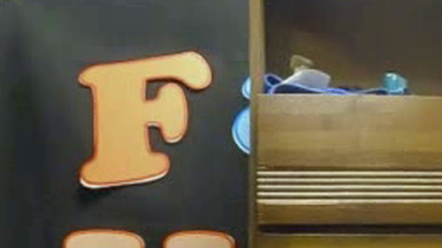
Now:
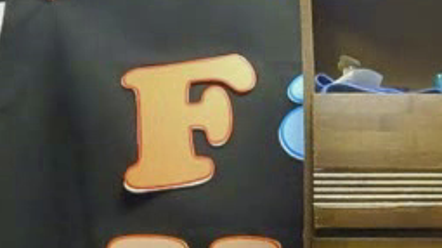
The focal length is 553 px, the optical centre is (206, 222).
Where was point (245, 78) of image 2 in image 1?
[200, 76]
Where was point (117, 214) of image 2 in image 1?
[73, 209]
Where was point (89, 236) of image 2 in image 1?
[46, 232]
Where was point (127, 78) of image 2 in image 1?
[85, 75]
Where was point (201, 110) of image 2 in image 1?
[157, 107]
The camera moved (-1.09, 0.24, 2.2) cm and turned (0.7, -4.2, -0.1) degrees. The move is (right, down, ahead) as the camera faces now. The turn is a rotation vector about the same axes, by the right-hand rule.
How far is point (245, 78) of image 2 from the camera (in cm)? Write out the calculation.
Match in image 1: (200, 76)
Lens distortion: too large to triangulate
Depth by eye ≈ 107.6 cm
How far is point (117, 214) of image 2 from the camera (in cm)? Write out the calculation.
Match in image 1: (73, 209)
Lens distortion: small
Corrected for the turn = (73, 209) rotated by (-0.7, 4.2, 0.1) degrees = (115, 216)
Disparity in x = 115 - 117 = -2 px, too small to triangulate
Depth by eye ≈ 106.2 cm
